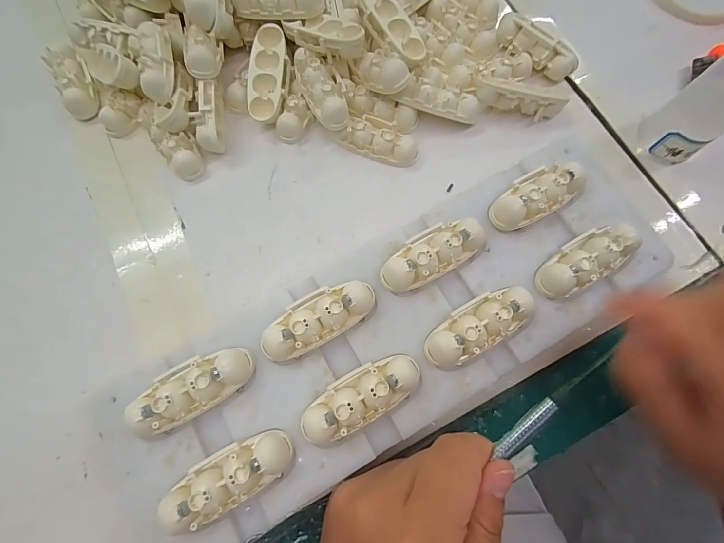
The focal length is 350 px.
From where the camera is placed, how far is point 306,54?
23.2cm

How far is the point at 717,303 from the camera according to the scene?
131 mm

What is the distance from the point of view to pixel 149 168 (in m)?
0.24

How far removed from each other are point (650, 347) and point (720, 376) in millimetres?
22

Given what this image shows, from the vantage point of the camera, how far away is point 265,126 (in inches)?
9.74

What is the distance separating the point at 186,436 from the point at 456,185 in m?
0.22

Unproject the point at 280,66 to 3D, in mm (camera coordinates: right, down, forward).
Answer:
(-54, -136, 235)

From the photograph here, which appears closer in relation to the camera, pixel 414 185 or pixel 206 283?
pixel 206 283

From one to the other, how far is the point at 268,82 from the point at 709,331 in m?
0.27

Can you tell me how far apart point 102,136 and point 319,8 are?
17.2 cm

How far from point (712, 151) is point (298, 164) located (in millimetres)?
287

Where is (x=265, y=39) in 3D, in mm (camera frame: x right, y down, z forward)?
(-65, -156, 238)

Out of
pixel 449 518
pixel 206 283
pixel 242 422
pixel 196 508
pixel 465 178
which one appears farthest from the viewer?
pixel 465 178

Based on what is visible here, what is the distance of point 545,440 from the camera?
199mm

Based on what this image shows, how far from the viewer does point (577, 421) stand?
20.0cm

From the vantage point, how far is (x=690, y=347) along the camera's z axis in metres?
0.14

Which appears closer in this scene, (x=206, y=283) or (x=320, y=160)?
(x=206, y=283)

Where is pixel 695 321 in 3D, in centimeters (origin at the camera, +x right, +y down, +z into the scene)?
(12.7, 1.9, 13.5)

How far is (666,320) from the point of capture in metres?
0.14

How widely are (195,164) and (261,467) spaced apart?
0.614 ft

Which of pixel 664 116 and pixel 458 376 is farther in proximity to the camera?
pixel 664 116

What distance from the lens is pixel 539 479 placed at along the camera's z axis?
3.069ft

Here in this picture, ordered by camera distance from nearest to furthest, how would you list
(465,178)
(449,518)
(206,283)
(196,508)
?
1. (449,518)
2. (196,508)
3. (206,283)
4. (465,178)
